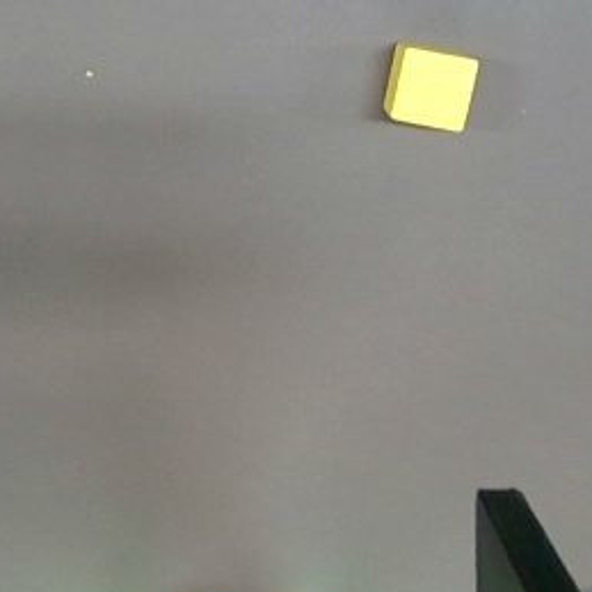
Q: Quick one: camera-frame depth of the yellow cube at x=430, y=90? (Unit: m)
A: 0.585 m
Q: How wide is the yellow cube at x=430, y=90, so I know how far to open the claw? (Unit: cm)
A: 5.6 cm
